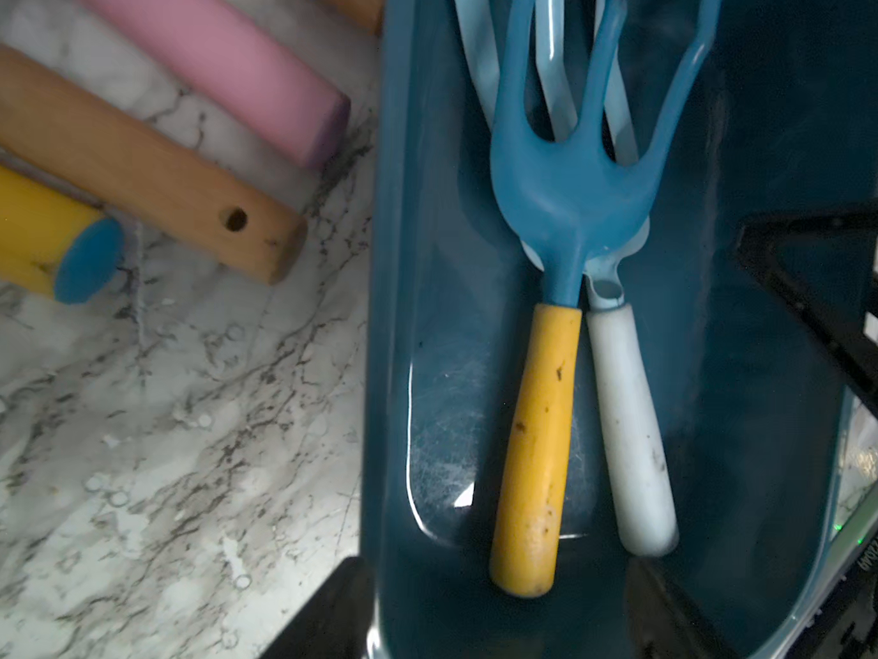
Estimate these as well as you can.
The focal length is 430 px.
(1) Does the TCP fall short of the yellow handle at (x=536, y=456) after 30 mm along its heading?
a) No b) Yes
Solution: b) Yes
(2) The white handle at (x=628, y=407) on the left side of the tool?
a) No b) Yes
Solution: a) No
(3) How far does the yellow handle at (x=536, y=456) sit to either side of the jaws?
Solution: right by 15 mm
